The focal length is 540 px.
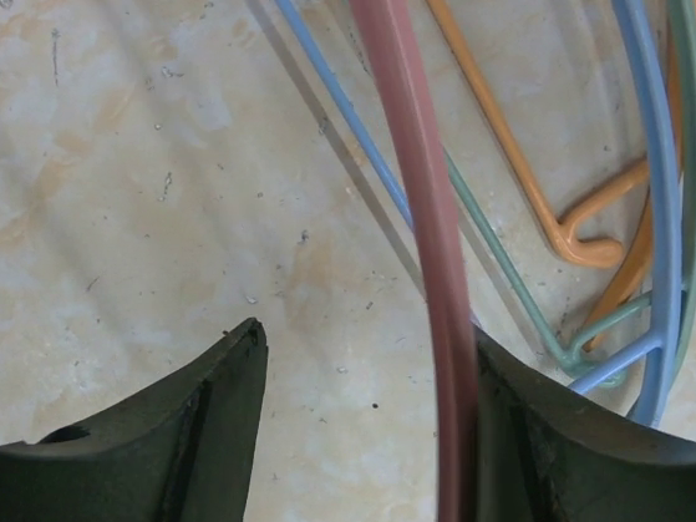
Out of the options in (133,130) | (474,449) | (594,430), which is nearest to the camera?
(594,430)

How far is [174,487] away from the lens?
0.08 meters

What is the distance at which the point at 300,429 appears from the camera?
0.22 metres

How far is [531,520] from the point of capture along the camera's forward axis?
79mm

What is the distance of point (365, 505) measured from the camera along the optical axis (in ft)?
0.75

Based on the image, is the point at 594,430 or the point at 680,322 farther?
the point at 680,322

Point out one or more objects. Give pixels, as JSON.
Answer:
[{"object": "blue hanger", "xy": [665, 189]}, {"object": "green hanger", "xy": [692, 152]}, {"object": "pink hanger", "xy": [422, 189]}, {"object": "orange hanger", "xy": [504, 128]}]

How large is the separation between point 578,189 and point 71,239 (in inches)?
7.83

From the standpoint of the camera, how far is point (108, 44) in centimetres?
18.9

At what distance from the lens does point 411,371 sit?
0.729 feet

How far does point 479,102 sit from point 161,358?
0.518ft

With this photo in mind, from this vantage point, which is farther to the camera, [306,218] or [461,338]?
[306,218]

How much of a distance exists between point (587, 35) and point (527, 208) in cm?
7.2

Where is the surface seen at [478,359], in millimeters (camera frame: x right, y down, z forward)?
(28, 21, 115)

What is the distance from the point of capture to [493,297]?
222 millimetres

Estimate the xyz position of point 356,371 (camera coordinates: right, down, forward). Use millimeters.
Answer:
(4, 45, 219)

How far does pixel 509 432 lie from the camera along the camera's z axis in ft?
0.29

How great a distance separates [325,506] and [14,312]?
14.4cm
